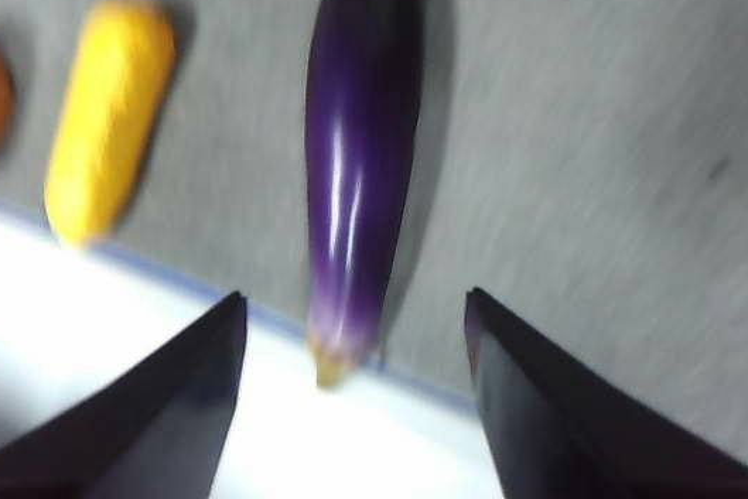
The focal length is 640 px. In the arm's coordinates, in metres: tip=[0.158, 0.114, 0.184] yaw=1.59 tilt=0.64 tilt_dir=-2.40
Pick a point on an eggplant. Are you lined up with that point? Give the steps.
Eggplant: pixel (361, 161)
Where the gripper would land if lowered straight down: (526, 261)
Error right in the picture: about -0.055 m
Error up in the picture: about 0.040 m
Picture right, in the arm's axes = (cos(yaw), sin(yaw)) = (cos(1.59), sin(1.59)) = (-0.019, 1.000)
Picture up, in the arm's axes = (-sin(yaw), cos(yaw)) = (-1.000, -0.019)
Move = error right * picture right + error up * picture up = -0.055 * (-0.019, 1.000) + 0.040 * (-1.000, -0.019) = (-0.039, -0.056) m
Target = tip + move = (0.158, 0.114) + (-0.039, -0.056) = (0.119, 0.058) m
Length of the move = sqrt((-0.039)^2 + (-0.056)^2) = 0.068 m
Lined up (within 0.02 m)? 0.068 >= 0.02, so no
